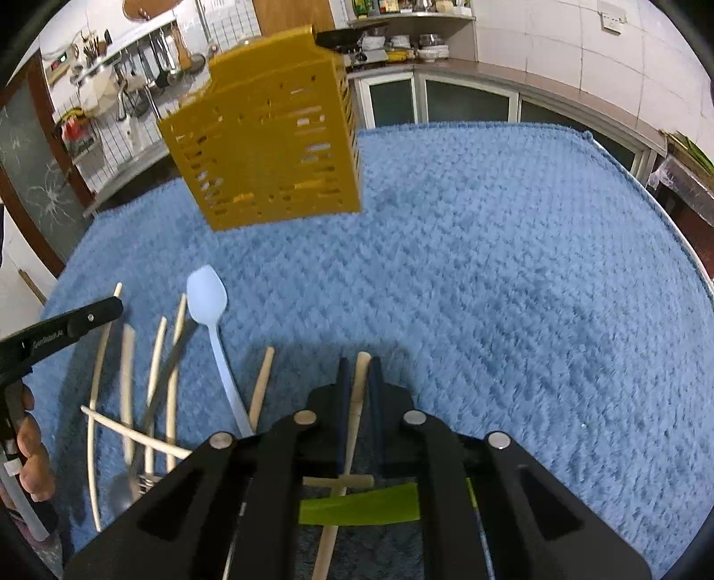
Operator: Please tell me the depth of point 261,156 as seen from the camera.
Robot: ~185 mm
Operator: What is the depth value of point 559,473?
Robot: ~85 mm
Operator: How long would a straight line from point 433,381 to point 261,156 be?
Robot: ~196 mm
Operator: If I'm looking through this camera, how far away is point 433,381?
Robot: ~131 mm
